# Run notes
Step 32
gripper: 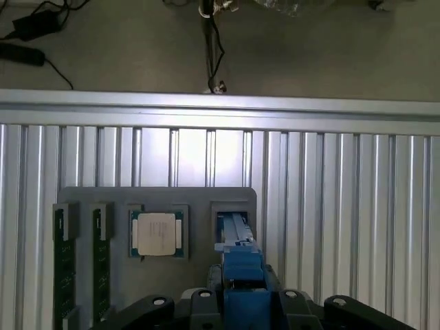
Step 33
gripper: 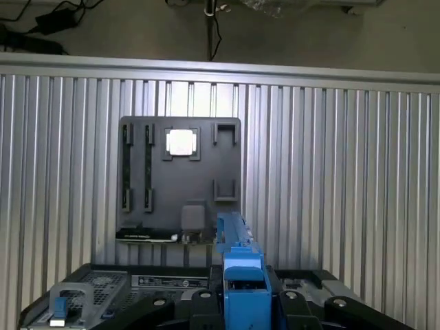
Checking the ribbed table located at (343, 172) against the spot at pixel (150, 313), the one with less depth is the spot at pixel (150, 313).
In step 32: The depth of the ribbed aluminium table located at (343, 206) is 29.4 centimeters.
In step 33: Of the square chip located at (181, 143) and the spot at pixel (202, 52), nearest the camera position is the square chip located at (181, 143).
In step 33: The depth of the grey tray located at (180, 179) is 46.1 centimeters.
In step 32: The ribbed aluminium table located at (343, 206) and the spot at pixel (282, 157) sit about 8.6 centimeters from each other.
